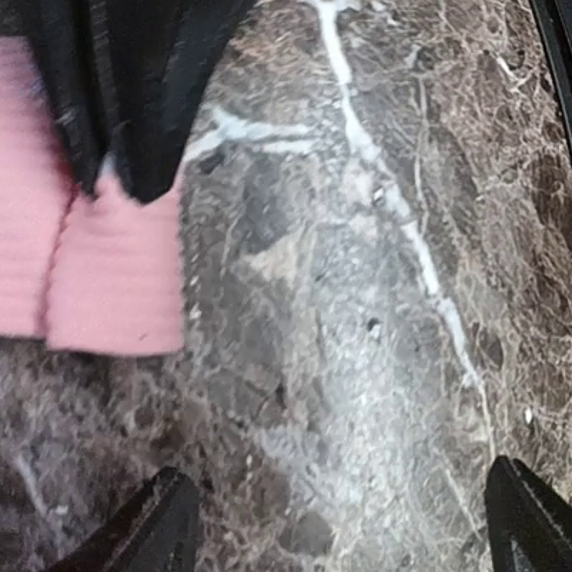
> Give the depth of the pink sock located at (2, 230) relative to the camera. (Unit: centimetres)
I'd estimate 10.1 centimetres.
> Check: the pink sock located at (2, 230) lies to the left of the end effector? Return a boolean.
True
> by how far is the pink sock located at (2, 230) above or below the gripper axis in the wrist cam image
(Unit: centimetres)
Should be 4.6 centimetres up.
